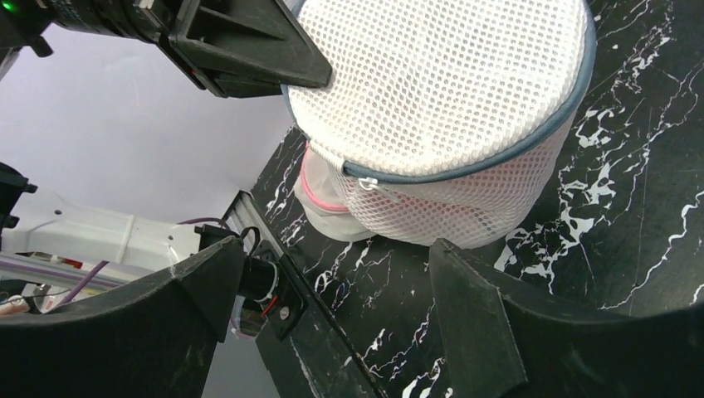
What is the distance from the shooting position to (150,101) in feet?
2.161

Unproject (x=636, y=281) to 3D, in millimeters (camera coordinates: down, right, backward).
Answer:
(58, 209, -262)

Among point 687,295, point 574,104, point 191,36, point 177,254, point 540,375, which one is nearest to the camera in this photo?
point 540,375

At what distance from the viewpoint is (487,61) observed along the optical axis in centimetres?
17.5

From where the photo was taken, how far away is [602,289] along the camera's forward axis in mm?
274

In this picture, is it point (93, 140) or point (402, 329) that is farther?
point (93, 140)

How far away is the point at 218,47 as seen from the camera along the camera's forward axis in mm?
188

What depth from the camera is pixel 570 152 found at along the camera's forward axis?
1.098ft

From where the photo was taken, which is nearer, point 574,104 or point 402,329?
point 574,104

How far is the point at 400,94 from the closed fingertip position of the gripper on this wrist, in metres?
0.087

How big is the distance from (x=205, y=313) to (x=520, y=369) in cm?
8.7

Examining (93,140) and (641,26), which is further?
(93,140)

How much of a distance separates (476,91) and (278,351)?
18.16 inches

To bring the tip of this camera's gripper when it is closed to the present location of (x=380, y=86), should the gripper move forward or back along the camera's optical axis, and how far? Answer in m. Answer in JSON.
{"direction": "forward", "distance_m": 0.036}

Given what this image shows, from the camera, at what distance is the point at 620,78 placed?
0.329 metres

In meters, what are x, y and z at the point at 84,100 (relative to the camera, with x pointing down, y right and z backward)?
(-0.176, -0.462, -0.612)

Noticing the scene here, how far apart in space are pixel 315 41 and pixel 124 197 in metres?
0.666

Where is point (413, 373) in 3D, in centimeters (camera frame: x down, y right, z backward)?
(16.9, 6.1, -35.4)

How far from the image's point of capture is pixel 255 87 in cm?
21.6

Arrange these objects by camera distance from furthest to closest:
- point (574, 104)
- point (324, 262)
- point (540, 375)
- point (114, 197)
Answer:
point (114, 197) > point (324, 262) > point (574, 104) > point (540, 375)

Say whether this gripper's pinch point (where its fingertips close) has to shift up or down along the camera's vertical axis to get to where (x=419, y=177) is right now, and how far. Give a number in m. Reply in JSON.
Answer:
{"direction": "up", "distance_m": 0.029}

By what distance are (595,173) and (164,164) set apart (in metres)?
0.714

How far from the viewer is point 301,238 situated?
0.584m

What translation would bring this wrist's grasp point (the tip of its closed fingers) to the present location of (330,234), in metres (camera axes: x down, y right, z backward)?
(0.024, -0.022, -0.325)

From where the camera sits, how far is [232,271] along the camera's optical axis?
135mm

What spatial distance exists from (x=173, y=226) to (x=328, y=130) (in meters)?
0.378

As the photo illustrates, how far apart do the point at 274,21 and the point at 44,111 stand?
0.613 m
